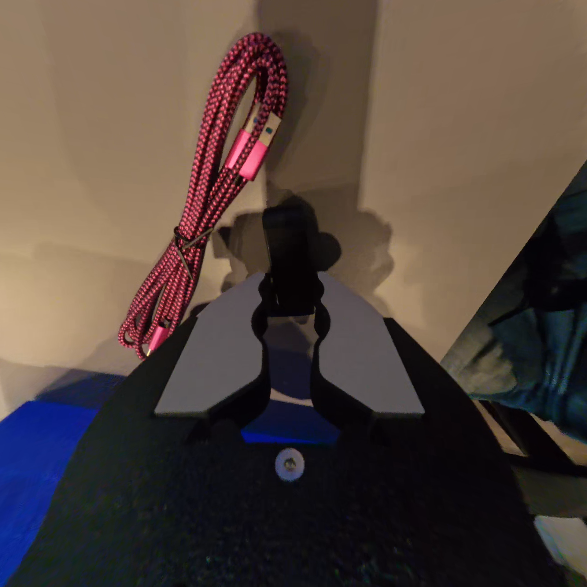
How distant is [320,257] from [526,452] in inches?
19.63

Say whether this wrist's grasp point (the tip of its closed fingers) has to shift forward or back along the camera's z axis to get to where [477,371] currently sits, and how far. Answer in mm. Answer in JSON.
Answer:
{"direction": "forward", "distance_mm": 193}

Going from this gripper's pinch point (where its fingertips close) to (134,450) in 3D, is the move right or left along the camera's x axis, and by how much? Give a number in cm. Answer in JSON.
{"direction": "left", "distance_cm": 3.5}

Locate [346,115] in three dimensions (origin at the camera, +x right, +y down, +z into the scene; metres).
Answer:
(0.024, -0.081, 0.112)

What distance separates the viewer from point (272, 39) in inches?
3.93

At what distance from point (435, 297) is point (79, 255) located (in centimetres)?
20.9

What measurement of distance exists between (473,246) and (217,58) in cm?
15.7

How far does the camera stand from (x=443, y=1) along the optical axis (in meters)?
0.096

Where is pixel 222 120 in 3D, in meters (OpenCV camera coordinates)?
(-0.030, -0.073, 0.104)

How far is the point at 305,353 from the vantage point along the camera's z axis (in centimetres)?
17.1

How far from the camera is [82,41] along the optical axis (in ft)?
0.322

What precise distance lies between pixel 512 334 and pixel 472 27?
0.343 metres

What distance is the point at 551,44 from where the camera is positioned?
0.103 metres

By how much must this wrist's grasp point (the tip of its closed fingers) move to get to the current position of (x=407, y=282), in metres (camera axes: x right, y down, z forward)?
(0.070, 0.003, 0.006)

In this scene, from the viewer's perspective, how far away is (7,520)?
121mm

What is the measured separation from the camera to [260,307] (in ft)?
0.326

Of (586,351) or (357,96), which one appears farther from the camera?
(586,351)

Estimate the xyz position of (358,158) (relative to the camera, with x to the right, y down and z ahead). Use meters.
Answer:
(0.032, -0.066, 0.120)

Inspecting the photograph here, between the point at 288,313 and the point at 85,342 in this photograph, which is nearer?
the point at 288,313

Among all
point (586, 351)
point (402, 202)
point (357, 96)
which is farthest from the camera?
point (586, 351)

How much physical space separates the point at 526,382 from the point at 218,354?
1.398 feet

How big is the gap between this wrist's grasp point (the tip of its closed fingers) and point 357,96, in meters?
0.089

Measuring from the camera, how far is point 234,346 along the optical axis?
0.265ft

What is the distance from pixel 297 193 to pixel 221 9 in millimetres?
73

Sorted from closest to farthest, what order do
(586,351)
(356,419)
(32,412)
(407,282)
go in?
(356,419) < (407,282) < (32,412) < (586,351)

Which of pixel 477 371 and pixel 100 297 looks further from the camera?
pixel 477 371

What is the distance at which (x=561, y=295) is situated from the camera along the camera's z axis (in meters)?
0.299
